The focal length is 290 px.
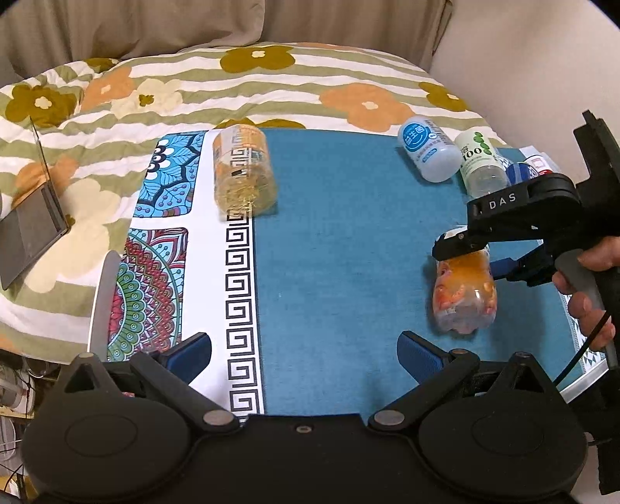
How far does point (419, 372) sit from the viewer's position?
116mm

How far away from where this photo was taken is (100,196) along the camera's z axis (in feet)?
1.653

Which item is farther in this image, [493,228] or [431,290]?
[431,290]

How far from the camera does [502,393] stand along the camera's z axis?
0.062m

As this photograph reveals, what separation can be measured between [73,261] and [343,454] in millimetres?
576

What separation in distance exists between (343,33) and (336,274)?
1402mm

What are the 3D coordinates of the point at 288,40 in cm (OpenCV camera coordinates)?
(-7.3, -107.6, 104.7)

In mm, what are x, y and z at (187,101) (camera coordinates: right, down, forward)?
(-345, -494, 701)

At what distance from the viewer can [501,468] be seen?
3.6 centimetres

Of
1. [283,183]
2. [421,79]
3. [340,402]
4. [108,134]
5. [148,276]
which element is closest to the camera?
[340,402]

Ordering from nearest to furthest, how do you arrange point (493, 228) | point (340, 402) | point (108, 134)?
point (493, 228), point (340, 402), point (108, 134)

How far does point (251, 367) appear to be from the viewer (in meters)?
0.212

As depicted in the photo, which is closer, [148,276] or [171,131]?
[148,276]

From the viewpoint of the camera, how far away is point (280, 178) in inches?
12.12

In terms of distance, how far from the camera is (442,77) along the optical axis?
3.556 ft

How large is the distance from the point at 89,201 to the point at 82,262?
0.165 m

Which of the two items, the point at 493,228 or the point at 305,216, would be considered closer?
the point at 493,228

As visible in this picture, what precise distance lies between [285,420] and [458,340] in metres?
0.234

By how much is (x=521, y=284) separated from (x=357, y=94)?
74.8 centimetres

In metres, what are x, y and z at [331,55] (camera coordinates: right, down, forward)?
(0.105, -0.811, 0.879)

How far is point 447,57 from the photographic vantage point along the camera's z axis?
3.255 ft

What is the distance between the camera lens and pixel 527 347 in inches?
9.46

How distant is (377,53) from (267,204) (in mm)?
1248
